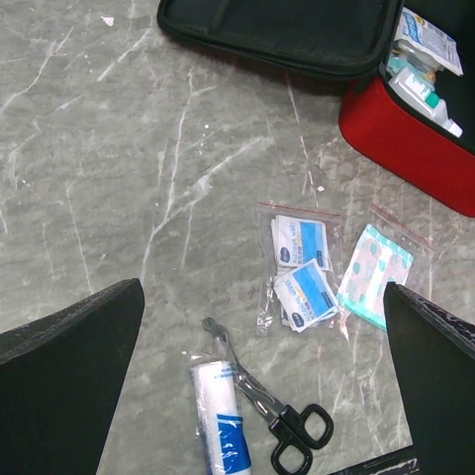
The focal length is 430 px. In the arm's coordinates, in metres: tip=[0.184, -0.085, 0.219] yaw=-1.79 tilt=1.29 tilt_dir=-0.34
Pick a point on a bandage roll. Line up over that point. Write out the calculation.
Bandage roll: at (220, 420)
Going straight down, the gripper lands at: (162, 354)
Error right in the image ≈ 0.040 m
Error up in the image ≈ -0.046 m
Image right, in the arm's axes = (cos(yaw), sin(yaw)) = (cos(-1.79), sin(-1.79)) = (-0.217, -0.976)
Image up, in the arm's axes = (-sin(yaw), cos(yaw)) = (0.976, -0.217)
Move = error right · image right + error up · image up = 0.040 · (-0.217, -0.976) + (-0.046) · (0.976, -0.217) = (-0.054, -0.029) m
Goal = tip + move = (0.184, -0.085) + (-0.054, -0.029) = (0.130, -0.114) m
Distance to move = √((-0.054)² + (-0.029)²) = 0.061 m
Already lined up (within 0.02 m)? 0.061 ≥ 0.02, so no
